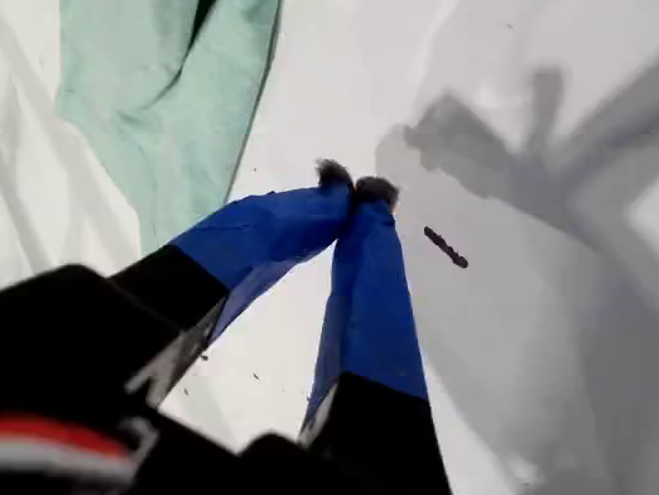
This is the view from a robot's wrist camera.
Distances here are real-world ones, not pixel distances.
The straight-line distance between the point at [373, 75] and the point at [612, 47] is 8.1 centimeters.
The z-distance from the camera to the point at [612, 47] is 14.7 centimeters.
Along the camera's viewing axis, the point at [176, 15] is 24.3 centimeters out.
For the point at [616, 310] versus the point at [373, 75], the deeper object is the point at [373, 75].
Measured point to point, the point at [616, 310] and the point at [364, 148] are 9.9 centimeters apart.
